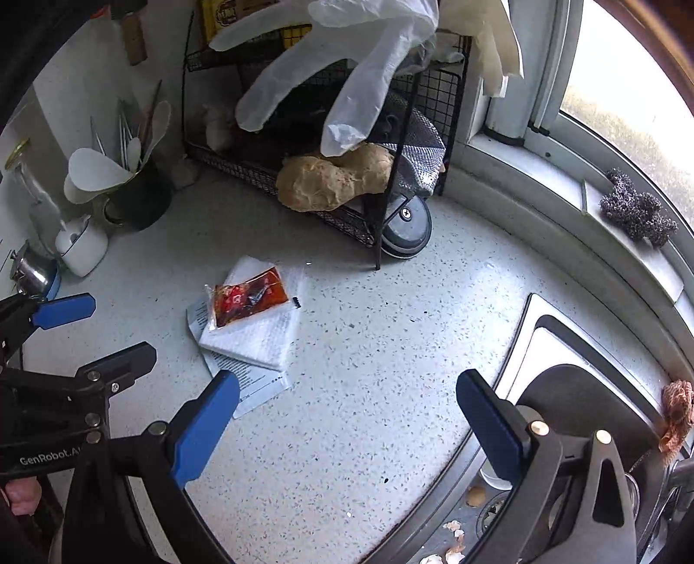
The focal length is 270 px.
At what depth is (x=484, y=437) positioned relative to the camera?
7.5cm

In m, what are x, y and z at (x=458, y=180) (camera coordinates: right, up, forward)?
(0.133, 0.140, 0.283)

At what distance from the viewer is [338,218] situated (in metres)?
0.255

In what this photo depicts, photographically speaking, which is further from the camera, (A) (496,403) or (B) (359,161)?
(B) (359,161)

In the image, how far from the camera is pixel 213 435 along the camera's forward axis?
0.075 meters

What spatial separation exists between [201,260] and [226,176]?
0.543 feet

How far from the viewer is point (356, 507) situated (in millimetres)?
148

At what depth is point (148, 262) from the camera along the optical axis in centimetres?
26.6

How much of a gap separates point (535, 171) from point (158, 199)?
1.674ft

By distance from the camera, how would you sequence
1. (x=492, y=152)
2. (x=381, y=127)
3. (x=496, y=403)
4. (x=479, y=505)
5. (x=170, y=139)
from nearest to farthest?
(x=496, y=403) < (x=479, y=505) < (x=381, y=127) < (x=492, y=152) < (x=170, y=139)

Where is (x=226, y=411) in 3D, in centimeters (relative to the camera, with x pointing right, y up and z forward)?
(-4.8, -4.5, 8.8)

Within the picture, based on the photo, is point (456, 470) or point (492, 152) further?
point (492, 152)

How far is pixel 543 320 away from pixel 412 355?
5.88 inches

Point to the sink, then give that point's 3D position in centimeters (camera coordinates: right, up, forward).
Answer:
(538, 347), at (18.5, -5.1, 20.7)

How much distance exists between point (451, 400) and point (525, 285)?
151mm

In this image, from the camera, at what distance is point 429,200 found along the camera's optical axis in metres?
0.301

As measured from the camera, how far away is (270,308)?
0.744 ft

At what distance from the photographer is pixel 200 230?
0.941ft
